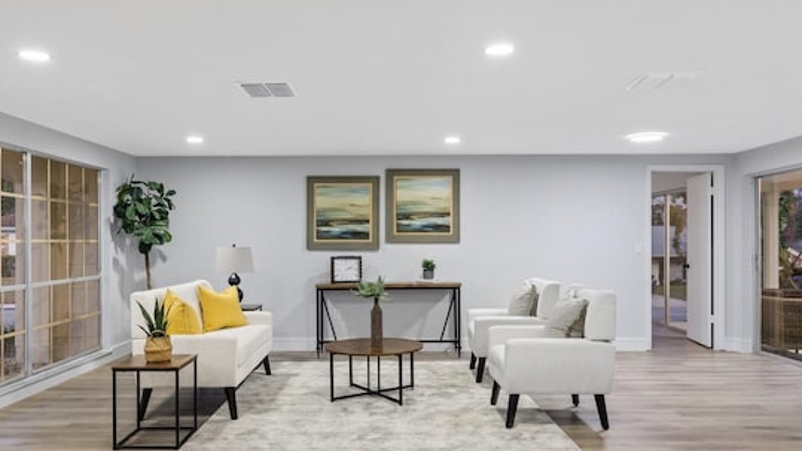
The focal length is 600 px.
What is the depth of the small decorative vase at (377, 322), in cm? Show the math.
Edge pixels: (377, 297), (377, 347)
True size ≈ 40.1 cm
Size in pixels = 347 - 297 = 50 px
Distance from the camera = focal length * true size / size in pixels = 600 * 40.1 / 50 = 481.2 cm
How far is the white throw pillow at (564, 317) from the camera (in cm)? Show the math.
Edge pixels: (548, 318), (585, 318)
True size ≈ 25.6 cm
Size in pixels = 585 - 548 = 37 px
Distance from the camera = focal length * true size / size in pixels = 600 * 25.6 / 37 = 415.1 cm
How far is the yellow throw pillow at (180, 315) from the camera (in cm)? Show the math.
Edge pixels: (169, 289), (169, 335)
True size ≈ 32.7 cm
Size in pixels = 335 - 289 = 46 px
Distance from the camera = focal length * true size / size in pixels = 600 * 32.7 / 46 = 426.5 cm
